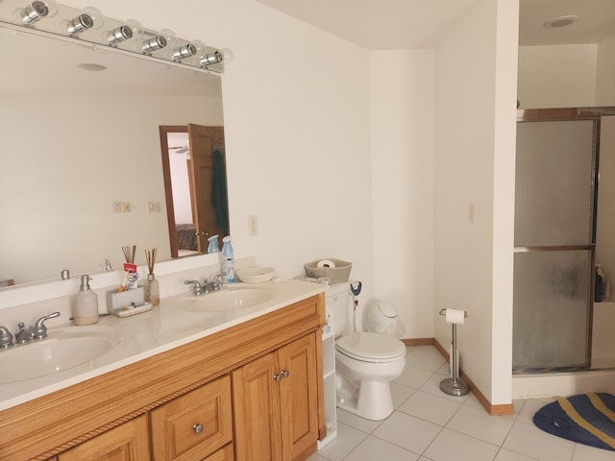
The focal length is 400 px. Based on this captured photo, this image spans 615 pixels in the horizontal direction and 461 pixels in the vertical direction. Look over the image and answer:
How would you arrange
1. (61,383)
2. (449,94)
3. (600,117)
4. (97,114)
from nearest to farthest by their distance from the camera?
1. (61,383)
2. (97,114)
3. (600,117)
4. (449,94)

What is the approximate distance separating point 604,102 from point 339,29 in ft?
6.66

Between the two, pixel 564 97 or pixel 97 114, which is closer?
pixel 97 114

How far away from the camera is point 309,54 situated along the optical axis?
2559 millimetres

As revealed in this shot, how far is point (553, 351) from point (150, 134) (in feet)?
8.66

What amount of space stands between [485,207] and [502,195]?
0.13 meters

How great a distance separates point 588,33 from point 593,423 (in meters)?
2.55

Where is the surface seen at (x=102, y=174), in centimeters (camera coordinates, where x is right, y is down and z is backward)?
(-82, -23, -161)

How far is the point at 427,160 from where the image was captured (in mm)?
3141

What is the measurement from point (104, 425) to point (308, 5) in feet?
7.24

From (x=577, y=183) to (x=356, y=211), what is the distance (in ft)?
4.58

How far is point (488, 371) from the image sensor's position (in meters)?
2.34

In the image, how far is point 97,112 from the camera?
1607mm

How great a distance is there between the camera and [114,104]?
1.66 m

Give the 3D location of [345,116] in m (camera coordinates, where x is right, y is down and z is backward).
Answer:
(0.27, -0.81, -2.87)

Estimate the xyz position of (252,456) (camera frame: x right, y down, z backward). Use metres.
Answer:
(-0.22, 0.90, -1.61)

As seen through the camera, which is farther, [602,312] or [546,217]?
[602,312]

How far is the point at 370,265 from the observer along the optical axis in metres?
3.18

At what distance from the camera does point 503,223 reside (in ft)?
7.28

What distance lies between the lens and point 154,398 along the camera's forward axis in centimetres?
127

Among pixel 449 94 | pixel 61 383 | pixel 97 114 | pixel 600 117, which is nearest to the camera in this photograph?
pixel 61 383

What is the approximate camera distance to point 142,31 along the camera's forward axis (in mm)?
1682

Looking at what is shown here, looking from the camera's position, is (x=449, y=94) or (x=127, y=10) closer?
(x=127, y=10)
